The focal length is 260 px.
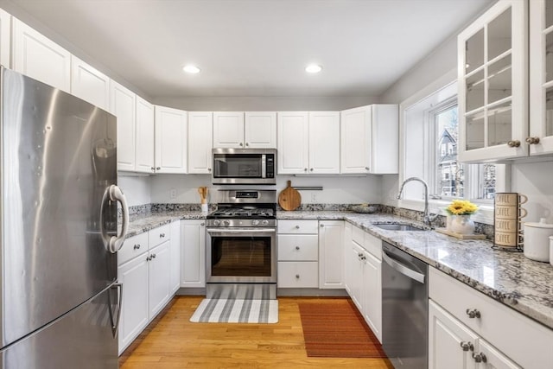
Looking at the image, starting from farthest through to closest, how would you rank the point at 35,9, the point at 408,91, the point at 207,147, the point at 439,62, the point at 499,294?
1. the point at 207,147
2. the point at 408,91
3. the point at 439,62
4. the point at 35,9
5. the point at 499,294

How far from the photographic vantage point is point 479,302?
968mm

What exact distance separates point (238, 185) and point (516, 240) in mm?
2727

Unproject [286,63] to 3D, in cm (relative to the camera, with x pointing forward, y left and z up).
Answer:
(252, -9, 115)

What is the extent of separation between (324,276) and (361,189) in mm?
1273

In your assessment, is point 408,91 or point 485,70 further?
point 408,91

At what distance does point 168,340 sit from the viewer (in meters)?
2.17

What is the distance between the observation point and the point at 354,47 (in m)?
2.22

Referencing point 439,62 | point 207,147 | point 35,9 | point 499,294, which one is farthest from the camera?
point 207,147

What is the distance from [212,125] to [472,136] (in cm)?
264

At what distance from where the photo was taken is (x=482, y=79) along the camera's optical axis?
1.39 m

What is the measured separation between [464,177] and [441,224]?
43cm

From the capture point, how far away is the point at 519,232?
1.36 metres

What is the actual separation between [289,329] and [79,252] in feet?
5.84

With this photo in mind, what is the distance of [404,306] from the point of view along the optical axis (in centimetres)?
155

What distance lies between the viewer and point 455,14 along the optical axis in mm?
1792

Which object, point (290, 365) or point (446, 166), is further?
point (446, 166)

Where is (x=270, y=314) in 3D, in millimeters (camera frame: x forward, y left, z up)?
(2566, 54, -1266)

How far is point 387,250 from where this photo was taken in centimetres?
180

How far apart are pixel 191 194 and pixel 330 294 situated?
215 centimetres

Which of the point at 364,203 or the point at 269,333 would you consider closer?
the point at 269,333

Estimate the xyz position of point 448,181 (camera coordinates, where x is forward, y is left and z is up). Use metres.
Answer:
(2.45, -1.59, 0.02)

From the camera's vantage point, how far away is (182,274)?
2.97 m
